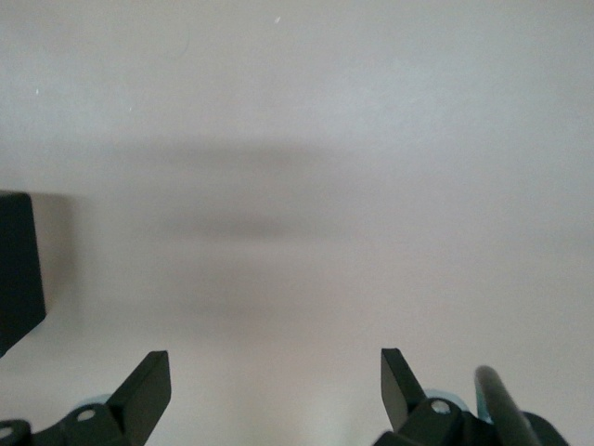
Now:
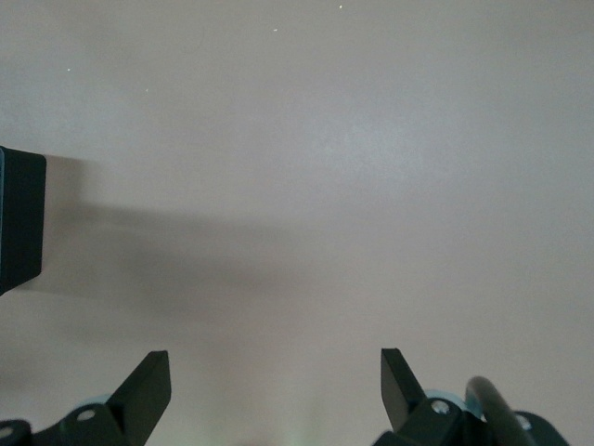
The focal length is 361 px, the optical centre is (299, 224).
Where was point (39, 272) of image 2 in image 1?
[44, 316]
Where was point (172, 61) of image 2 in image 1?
[154, 72]
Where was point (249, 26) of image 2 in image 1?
[243, 18]
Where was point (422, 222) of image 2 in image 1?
[467, 243]
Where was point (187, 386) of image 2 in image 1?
[213, 421]
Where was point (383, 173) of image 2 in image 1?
[419, 189]
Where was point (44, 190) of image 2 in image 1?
[33, 231]
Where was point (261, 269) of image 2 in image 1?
[281, 303]
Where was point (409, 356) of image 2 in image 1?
[452, 386]
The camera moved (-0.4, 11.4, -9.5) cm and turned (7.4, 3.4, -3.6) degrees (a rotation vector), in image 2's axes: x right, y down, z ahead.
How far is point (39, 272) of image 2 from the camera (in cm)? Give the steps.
In image 1: (44, 316)
Lens distortion: small
Without the rotation = (44, 316) rotated by (-7.4, -3.4, 3.6) degrees = (-9, 355)
Shift in y = 355 - 272 = 83 px
Pixels from centre = 355 - 224 = 131 px
Depth = (focal length * move down - pixels from centre * move ahead) / shift = (361 * 11.4 - 131 * (-9.5)) / 83 = (4115.4 - (-1244.5)) / 83 = 5359.9 / 83 = 64.6 cm
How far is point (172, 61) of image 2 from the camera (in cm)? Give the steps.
In image 1: (154, 72)
Lens distortion: small
Without the rotation = (154, 72) rotated by (-7.4, -3.4, 3.6) degrees = (144, 112)
Shift in y = 112 - 61 = 51 px
Pixels from centre = 112 - 224 = -112 px
Depth = (focal length * move down - pixels from centre * move ahead) / shift = (361 * 11.4 - (-112) * (-9.5)) / 51 = (4115.4 - 1064) / 51 = 3051.4 / 51 = 59.8 cm
